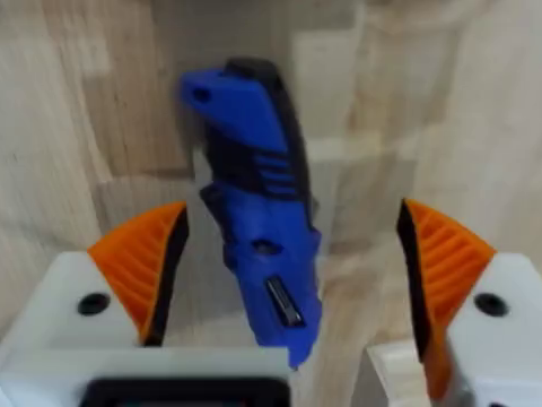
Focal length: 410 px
Input: Checking: how far is pixel (x=338, y=348) from my camera right now? (Unit: centimeters) Leave out the unit.
Output: 33.9
Input: What is the depth value of pixel (x=79, y=94)? (Unit: centimeters) Leave out the unit.
Output: 19.2
Input: Distance of pixel (x=383, y=42) from the lens? (Unit: centimeters) Leave out the unit.
Output: 20.1
Input: is pixel (x=241, y=244) further away than 40 cm from cam
Reply YES or NO.
Output: NO
